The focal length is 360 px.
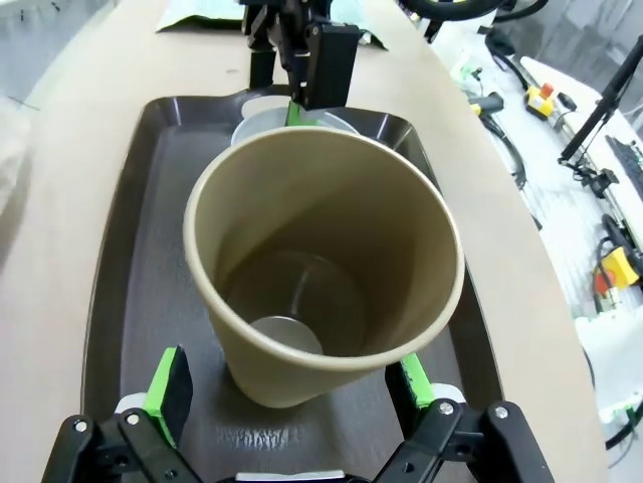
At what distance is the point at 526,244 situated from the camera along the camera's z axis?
366mm

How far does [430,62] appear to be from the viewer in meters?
0.555

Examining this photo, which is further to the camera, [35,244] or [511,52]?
[511,52]

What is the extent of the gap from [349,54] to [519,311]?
0.912ft

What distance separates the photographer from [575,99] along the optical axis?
90.1 centimetres

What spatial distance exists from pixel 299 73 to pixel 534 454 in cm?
24.0

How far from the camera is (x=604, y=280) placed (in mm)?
506

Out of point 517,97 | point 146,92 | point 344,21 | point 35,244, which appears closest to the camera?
point 35,244

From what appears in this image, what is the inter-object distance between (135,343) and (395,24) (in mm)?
715

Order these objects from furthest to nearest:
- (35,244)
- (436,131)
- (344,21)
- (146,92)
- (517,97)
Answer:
(517,97), (344,21), (436,131), (146,92), (35,244)

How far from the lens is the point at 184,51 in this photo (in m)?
0.431

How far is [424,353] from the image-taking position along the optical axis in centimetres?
26.7

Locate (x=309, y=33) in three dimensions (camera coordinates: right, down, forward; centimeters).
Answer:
(-0.2, -13.7, 20.4)

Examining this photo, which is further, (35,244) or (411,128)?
(411,128)

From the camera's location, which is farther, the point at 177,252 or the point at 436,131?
the point at 436,131

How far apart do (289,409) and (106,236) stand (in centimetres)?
17.8

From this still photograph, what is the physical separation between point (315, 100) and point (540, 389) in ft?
1.018

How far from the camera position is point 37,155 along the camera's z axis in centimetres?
29.5

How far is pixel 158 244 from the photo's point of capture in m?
0.272

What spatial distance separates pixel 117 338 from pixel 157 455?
0.582 feet

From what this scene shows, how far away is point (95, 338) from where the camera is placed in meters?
0.206

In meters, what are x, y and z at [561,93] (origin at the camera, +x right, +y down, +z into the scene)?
(0.736, -0.464, 0.839)

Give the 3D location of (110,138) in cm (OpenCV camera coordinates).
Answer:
(-21.0, -11.4, 32.4)
